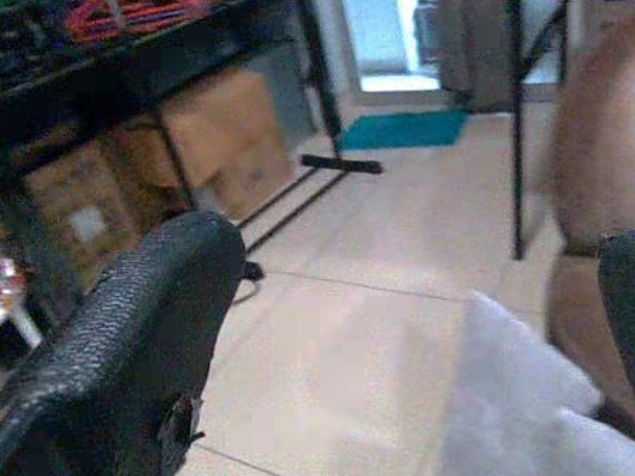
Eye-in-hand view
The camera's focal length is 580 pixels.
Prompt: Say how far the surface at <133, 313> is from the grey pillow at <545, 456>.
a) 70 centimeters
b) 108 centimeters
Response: a)

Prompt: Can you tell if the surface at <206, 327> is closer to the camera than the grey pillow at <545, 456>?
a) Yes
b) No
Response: a)

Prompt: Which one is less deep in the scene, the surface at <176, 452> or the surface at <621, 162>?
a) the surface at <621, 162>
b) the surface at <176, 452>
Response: b)

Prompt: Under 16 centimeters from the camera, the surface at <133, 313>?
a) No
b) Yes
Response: b)

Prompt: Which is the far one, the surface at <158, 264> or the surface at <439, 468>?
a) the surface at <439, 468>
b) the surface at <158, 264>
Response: a)

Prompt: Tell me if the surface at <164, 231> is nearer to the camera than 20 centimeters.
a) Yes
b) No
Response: a)

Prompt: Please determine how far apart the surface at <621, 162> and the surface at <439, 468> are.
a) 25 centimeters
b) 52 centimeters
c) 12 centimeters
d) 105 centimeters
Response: b)

